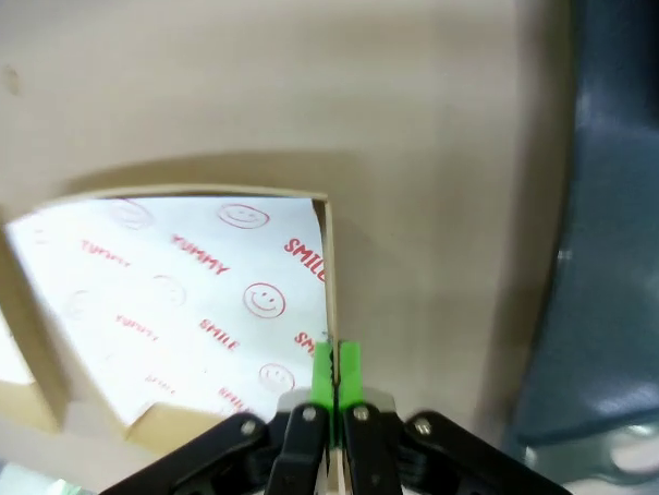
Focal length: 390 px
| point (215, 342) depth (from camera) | 17.6cm |
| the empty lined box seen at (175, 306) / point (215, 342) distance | 2.5cm |
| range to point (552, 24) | 11.0cm |
